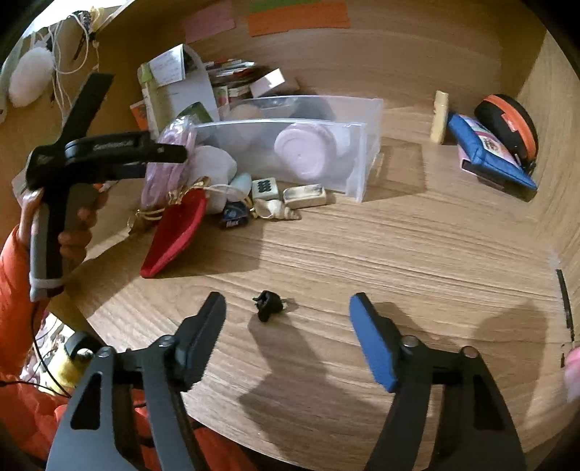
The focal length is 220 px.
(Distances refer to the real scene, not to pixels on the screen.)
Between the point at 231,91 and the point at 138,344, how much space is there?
0.41 m

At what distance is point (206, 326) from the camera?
82 mm

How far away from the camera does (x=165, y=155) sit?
17.6 centimetres

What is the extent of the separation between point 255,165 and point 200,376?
8.81 inches

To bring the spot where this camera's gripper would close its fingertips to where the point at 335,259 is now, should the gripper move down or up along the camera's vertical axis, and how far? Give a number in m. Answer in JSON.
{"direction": "up", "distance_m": 0.022}

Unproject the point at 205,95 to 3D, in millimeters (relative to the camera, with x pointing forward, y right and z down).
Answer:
(334, -151, -270)

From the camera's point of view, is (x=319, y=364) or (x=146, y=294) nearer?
(x=319, y=364)

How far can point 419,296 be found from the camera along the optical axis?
0.13 meters

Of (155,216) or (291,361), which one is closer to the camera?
(291,361)

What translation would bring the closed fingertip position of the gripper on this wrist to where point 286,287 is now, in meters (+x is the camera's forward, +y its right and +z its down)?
(0.018, -0.001, -0.005)

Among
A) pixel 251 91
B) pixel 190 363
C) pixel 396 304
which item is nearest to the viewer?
pixel 190 363

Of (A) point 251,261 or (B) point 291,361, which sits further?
(A) point 251,261

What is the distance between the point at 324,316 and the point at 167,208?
16.0 centimetres

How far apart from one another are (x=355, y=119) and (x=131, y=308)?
1.172 feet

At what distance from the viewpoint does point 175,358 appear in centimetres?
6.5

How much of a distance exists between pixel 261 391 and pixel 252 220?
144 millimetres

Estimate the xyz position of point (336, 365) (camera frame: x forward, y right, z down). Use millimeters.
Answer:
(105, 27, 67)

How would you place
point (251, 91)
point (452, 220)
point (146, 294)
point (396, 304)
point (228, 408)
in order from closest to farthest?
point (228, 408)
point (396, 304)
point (146, 294)
point (452, 220)
point (251, 91)

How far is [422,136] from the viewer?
13.41 inches

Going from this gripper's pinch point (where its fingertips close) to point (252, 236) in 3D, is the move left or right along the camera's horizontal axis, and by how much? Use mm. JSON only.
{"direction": "left", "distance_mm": 30}

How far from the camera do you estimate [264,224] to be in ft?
0.65

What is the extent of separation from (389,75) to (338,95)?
114 mm

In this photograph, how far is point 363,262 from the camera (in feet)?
0.51

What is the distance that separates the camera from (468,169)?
0.23 m

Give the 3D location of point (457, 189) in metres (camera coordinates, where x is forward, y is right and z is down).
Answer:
(0.211, 0.211, -0.063)

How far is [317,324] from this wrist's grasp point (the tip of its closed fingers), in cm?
2.2

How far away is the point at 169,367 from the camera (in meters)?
0.06
